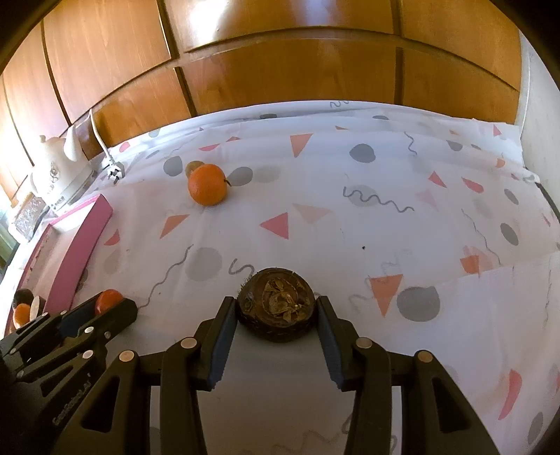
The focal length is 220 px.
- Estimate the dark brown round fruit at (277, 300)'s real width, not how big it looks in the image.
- That'd be about 4 centimeters.
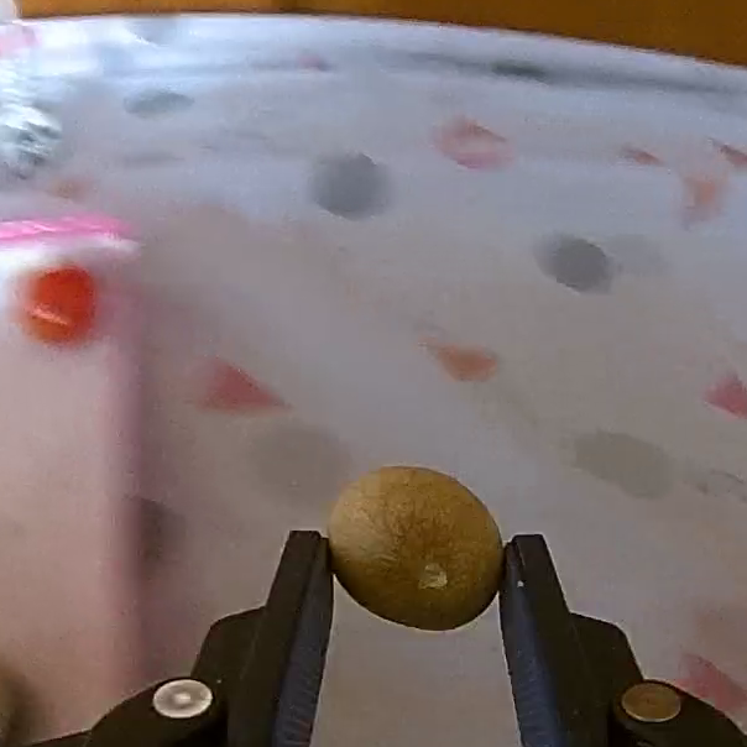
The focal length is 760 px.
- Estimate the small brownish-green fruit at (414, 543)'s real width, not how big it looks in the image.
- That'd be about 3 centimeters.
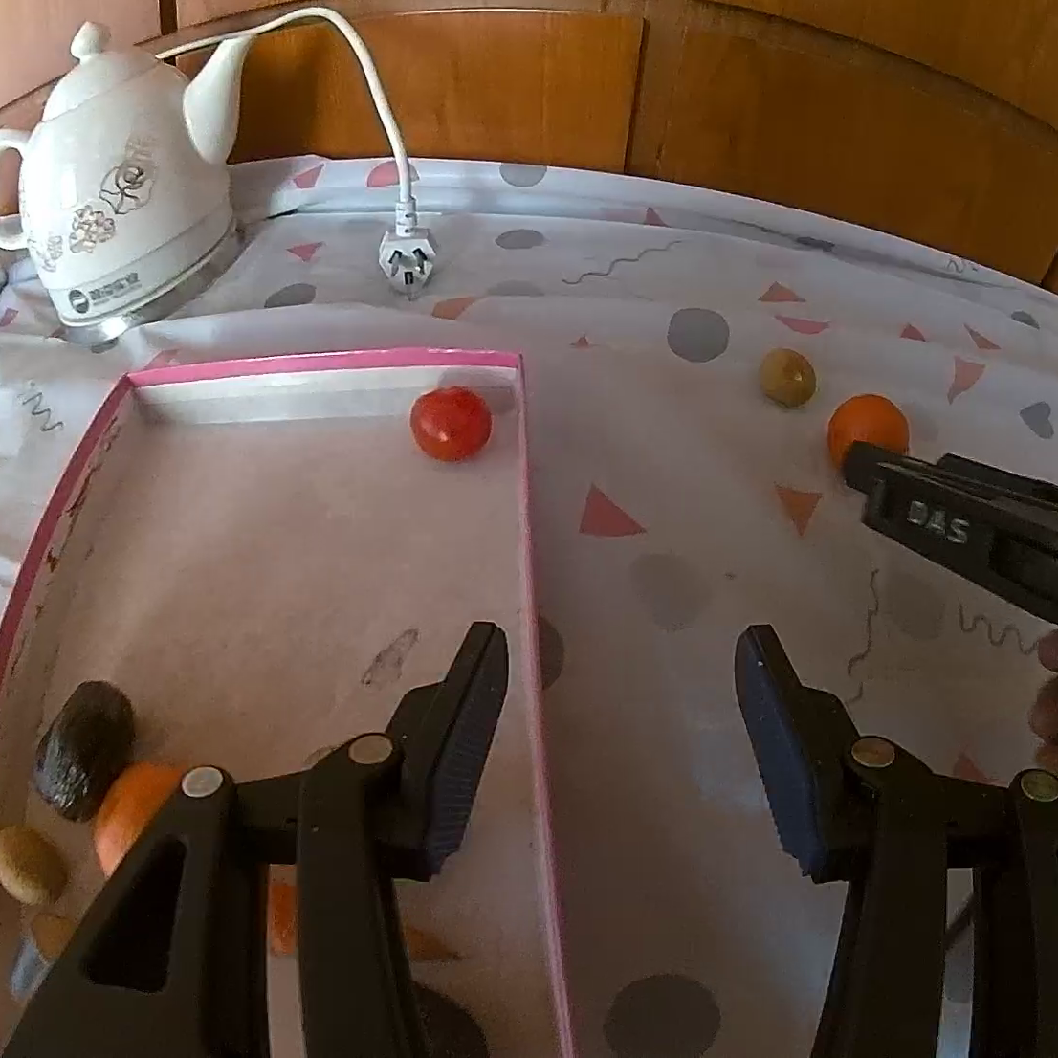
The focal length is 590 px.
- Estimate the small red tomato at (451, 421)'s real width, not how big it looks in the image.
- That'd be about 3 centimeters.
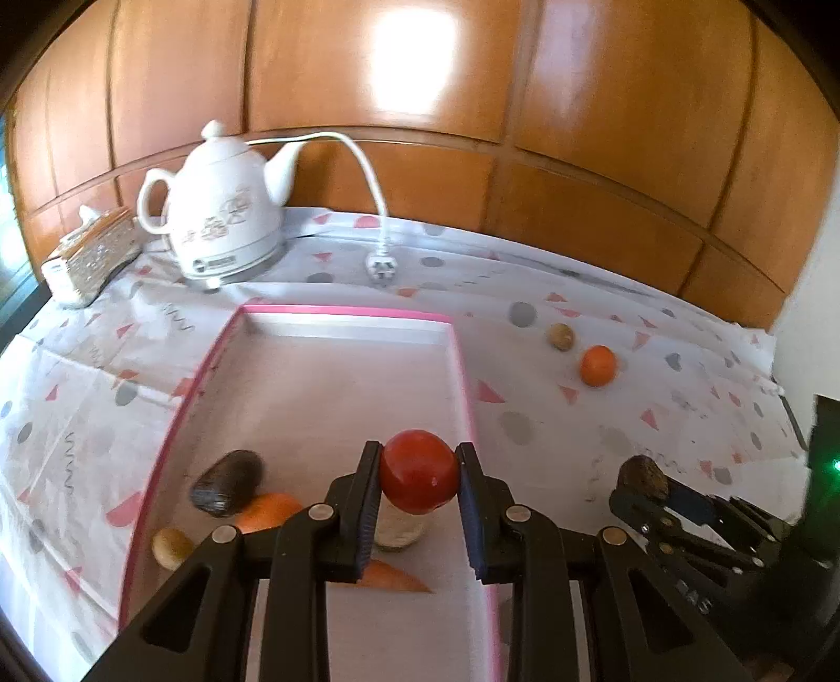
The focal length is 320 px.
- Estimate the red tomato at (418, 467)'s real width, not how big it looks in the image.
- That'd be about 3 centimeters.
